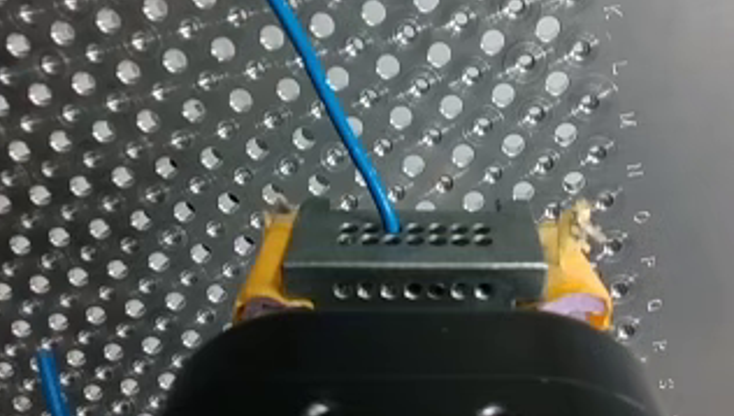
Prompt: What's the camera depth reading for the spot at (519, 177), in cm?
Response: About 27.2 centimeters.

Prompt: Less than 60 centimeters between the lens and the spot at (456, 112)? Return a boolean.
Response: true

Prompt: For this image, determine the depth of the spot at (711, 328). Report lengths in cm.
Response: It's roughly 28.4 centimeters from the lens.

Prompt: what is distance of the spot at (472, 135) to the camera
Report lengths in cm.
Response: I'd say 26.8 centimeters.

Prompt: What's the z-distance of the spot at (447, 40) from the camera, in cm?
Response: 25.6 centimeters.

Prompt: How far from the camera would you say the spot at (630, 340) is, in cm?
Response: Close to 29.2 centimeters.

Prompt: Say the depth of the spot at (328, 70). Report lengths in cm.
Response: Its depth is about 26.8 centimeters.

Prompt: distance the spot at (456, 112) and the spot at (711, 328)
Report lengths in cm.
Response: 14.1 centimeters

